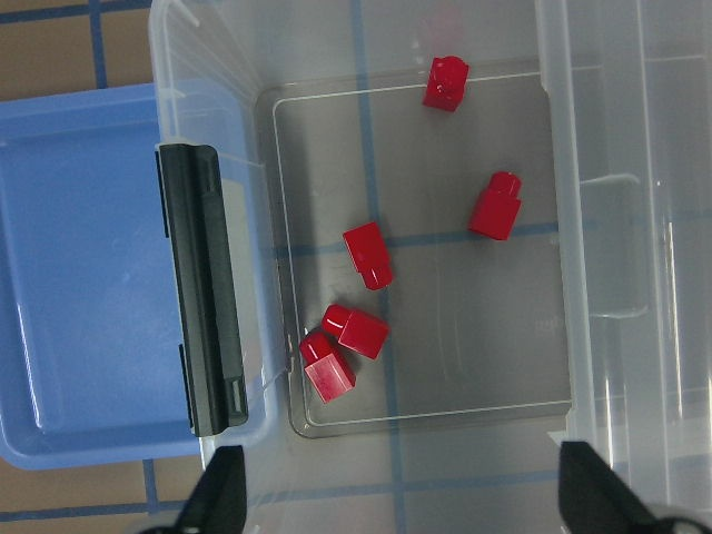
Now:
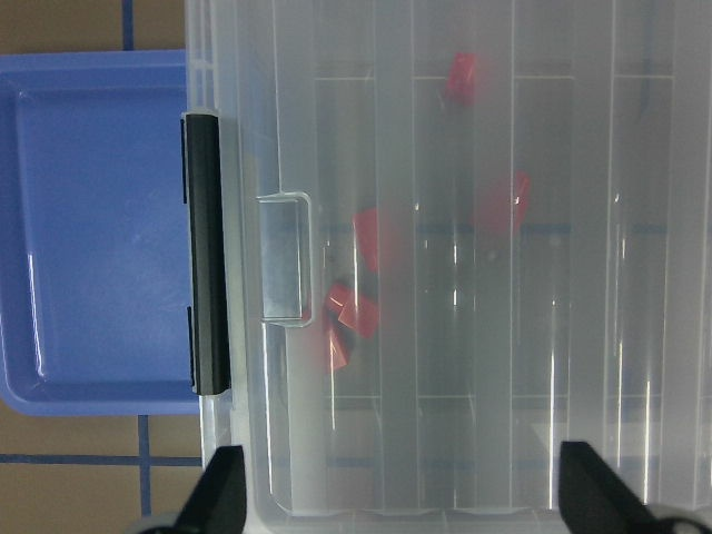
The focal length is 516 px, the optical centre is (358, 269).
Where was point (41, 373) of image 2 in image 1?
[39, 425]
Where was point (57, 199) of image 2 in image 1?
[42, 246]
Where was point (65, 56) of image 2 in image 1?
[38, 100]
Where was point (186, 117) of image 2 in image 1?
[159, 148]
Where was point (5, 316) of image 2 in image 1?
out of view
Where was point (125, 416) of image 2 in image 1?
[129, 462]
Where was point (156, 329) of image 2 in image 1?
[154, 369]
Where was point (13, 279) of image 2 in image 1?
[4, 332]
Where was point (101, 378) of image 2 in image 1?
[102, 425]
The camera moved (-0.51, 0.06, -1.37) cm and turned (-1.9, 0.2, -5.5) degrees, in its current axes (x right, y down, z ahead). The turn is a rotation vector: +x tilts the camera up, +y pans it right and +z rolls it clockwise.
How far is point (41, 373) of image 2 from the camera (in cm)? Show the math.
Match in image 1: (39, 425)
Lens distortion: small
With the camera's turn undone = (39, 425) rotated by (1.9, -0.2, 5.5) degrees = (27, 376)
Shift in x = 27 − 41 = -14 px
Pixels from centre = 27 − 358 = -331 px
Depth = (focal length × move right − pixels from centre × move ahead) / shift = (516 × (-0.51) − (-331) × (-1.37)) / (-14) = (-263.16 − 453.47) / (-14) = -716.63 / (-14) = 51.2 cm
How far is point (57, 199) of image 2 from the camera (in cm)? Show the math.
Match in image 1: (42, 246)
Lens distortion: small
With the camera's turn undone = (42, 246) rotated by (1.9, -0.2, 5.5) degrees = (43, 198)
Shift in x = 43 − 57 = -14 px
Pixels from centre = 43 − 358 = -315 px
Depth = (focal length × move right − pixels from centre × move ahead) / shift = (516 × (-0.51) − (-315) × (-1.37)) / (-14) = (-263.16 − 431.55) / (-14) = -694.71 / (-14) = 49.6 cm
